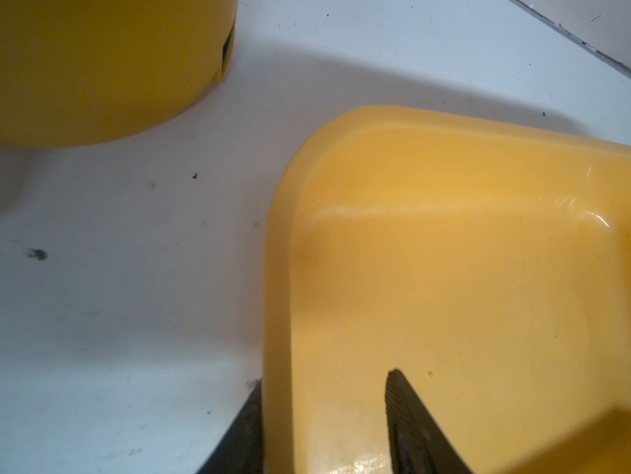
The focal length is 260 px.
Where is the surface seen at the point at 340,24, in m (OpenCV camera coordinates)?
(0.017, -0.133, 0.174)

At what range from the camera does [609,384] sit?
21.7cm

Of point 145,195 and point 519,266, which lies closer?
point 145,195

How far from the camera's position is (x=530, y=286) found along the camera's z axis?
0.197m

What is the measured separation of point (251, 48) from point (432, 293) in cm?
17.6

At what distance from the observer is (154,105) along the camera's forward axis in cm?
10.7

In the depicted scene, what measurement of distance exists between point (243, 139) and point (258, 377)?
0.382ft

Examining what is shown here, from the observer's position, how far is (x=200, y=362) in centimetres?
13.1

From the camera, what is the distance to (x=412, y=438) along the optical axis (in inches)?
2.64

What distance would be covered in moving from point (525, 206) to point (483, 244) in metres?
0.056

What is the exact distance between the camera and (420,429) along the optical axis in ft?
0.218

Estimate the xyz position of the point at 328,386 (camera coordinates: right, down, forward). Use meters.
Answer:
(0.007, 0.075, 0.144)

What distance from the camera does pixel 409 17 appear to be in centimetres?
19.5

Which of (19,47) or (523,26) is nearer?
(19,47)

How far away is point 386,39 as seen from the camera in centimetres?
18.6

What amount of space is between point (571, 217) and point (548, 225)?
34 mm

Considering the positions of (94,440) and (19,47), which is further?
(94,440)

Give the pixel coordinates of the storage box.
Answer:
(279,245)
